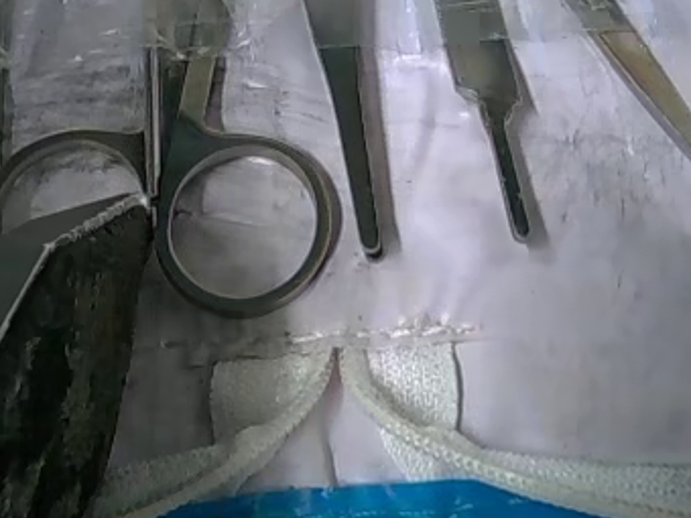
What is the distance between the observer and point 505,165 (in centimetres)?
10.5

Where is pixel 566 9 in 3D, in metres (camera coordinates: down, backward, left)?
(-0.037, -0.116, -0.033)

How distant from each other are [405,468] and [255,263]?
3.0 centimetres

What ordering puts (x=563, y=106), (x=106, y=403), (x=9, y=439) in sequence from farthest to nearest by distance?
(x=563, y=106)
(x=106, y=403)
(x=9, y=439)

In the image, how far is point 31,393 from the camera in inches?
2.72

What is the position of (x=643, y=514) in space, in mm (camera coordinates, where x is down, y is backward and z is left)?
(26, -84, -30)

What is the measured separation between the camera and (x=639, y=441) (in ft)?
0.290

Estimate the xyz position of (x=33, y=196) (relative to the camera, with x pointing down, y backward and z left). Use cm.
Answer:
(-0.8, -10.5, 4.1)

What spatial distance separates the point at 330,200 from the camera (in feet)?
0.342

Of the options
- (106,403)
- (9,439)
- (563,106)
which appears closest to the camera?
(9,439)

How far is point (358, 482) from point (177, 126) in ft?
0.170

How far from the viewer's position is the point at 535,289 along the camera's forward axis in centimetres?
9.7

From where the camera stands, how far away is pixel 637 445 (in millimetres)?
88

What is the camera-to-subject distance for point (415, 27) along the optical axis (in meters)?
0.115

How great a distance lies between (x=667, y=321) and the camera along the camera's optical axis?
3.66 inches

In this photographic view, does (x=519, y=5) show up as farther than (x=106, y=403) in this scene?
Yes

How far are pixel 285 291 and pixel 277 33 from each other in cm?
4.1

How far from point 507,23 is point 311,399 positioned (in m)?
0.062

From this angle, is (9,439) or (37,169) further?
(37,169)

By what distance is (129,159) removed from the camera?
0.106 meters

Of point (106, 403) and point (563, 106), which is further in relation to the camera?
point (563, 106)

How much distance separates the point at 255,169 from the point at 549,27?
1.90 inches
